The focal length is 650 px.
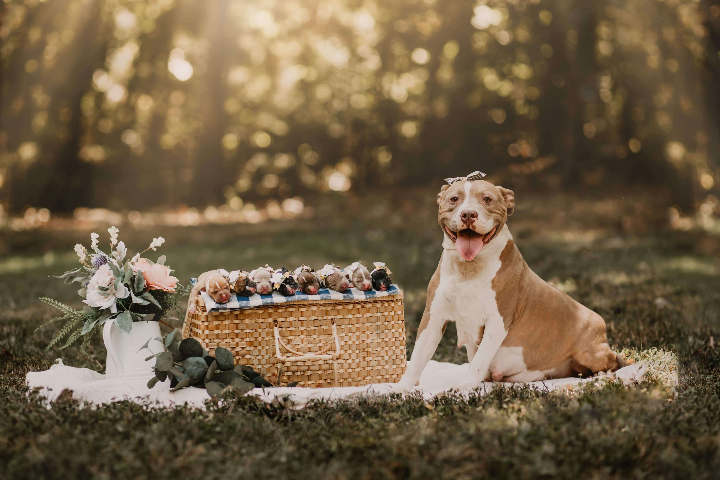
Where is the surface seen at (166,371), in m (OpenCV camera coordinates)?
(-1.09, 0.74, 3.70)

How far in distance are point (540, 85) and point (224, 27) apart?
9635 mm

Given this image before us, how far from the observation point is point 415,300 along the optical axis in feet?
23.7

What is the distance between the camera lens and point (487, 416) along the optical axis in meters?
3.25

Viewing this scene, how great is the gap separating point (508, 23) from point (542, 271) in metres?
10.1

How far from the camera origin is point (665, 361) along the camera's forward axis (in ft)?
15.1

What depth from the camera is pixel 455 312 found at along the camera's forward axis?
4.00m

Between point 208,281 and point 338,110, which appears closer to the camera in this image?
point 208,281

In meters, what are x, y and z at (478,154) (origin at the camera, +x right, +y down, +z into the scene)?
(3.06, -2.21, 16.92)

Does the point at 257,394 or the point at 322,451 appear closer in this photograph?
the point at 322,451

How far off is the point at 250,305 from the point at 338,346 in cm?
63

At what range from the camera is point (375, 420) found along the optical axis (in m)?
3.33

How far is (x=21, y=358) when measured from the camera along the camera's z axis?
16.2ft

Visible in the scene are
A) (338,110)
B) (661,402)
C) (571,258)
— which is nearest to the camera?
(661,402)

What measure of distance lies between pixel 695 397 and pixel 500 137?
14.0m

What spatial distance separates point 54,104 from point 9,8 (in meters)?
2.95

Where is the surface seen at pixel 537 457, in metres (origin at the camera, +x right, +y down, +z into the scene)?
(0.73, 0.90, 2.70)

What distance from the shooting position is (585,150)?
52.9 feet

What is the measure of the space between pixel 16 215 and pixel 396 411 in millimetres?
16534

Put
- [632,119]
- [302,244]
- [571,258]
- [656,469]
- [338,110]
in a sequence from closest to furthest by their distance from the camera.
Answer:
[656,469] → [571,258] → [302,244] → [632,119] → [338,110]

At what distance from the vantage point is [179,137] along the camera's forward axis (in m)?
21.1

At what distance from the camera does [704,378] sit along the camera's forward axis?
420cm

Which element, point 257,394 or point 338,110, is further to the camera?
point 338,110
